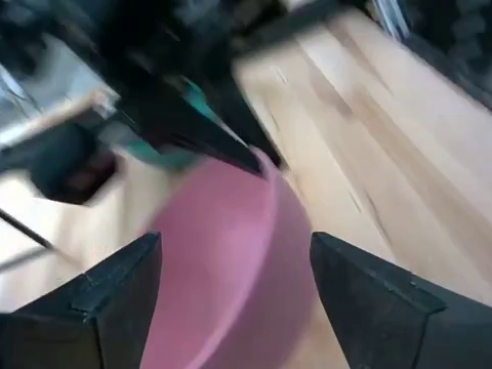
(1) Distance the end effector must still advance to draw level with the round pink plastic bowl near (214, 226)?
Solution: 9.9 cm
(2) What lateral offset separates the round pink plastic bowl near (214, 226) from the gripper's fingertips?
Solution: 0.5 cm left
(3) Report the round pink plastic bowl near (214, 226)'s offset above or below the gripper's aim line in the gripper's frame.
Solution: 4.2 cm down
